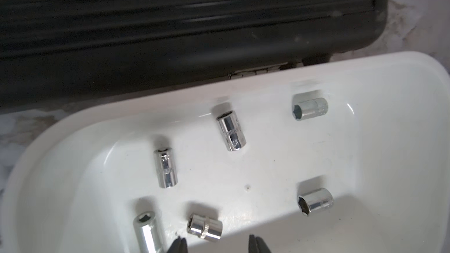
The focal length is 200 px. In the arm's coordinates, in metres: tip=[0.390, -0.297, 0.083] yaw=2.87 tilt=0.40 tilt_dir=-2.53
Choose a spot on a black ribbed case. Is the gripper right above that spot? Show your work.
Black ribbed case: pixel (155, 14)
Where the gripper would land: (198, 190)
Offset right in the picture: about -0.024 m
Offset up in the picture: about 0.097 m
Picture right, in the arm's axes = (cos(yaw), sin(yaw)) = (cos(2.87), sin(2.87)) = (-0.963, 0.268)
Picture up, in the arm's axes = (-sin(yaw), cos(yaw)) = (-0.268, -0.963)
Move = offset right * picture right + offset up * picture up = -0.024 * (-0.963, 0.268) + 0.097 * (-0.268, -0.963) = (-0.003, -0.100) m
New position = tip + move = (0.390, -0.297) + (-0.003, -0.100) = (0.387, -0.397) m
Length of the move = sqrt((-0.003)^2 + (-0.100)^2) = 0.100 m
Lined up (within 0.02 m)? 0.100 >= 0.02, so no
